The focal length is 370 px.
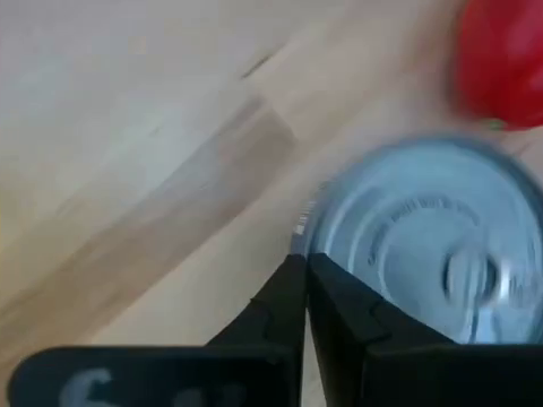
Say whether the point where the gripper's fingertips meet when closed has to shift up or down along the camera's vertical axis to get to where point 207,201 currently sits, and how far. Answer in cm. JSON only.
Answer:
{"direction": "up", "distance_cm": 2.1}

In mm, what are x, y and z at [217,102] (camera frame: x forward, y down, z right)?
(138, -38, -20)

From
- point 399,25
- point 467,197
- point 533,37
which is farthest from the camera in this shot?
point 399,25

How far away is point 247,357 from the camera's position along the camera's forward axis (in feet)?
0.112

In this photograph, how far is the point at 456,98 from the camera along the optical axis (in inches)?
5.83

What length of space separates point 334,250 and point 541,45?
0.086 m

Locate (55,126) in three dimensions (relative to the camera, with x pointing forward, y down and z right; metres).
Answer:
(0.131, -0.028, -0.077)

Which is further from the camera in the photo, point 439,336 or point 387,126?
point 387,126

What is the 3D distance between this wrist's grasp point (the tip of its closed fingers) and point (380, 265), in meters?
0.028

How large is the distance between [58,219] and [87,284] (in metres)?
0.025

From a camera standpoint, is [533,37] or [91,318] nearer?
[533,37]

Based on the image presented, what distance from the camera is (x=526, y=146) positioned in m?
0.151

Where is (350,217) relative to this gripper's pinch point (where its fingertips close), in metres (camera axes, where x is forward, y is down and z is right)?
(0.013, -0.015, 0.015)

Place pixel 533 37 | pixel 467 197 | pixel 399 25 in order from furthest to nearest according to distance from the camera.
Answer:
1. pixel 399 25
2. pixel 467 197
3. pixel 533 37

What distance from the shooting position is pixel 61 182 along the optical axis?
13.0cm

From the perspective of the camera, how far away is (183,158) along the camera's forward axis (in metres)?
0.135

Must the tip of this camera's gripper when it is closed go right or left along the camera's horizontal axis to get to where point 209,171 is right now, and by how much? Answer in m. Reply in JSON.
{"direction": "left", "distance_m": 0.034}

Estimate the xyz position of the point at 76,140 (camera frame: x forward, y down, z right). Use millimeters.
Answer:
(131, -22, -70)

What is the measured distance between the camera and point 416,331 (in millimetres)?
61

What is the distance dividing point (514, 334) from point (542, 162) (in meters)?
0.075

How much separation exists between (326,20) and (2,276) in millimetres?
151

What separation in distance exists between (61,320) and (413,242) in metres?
0.125

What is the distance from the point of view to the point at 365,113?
0.144 meters

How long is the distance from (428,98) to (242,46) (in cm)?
7.6

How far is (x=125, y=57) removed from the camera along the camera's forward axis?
0.134 m

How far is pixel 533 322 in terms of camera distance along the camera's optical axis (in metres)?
0.124

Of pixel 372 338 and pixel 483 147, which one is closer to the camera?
pixel 372 338
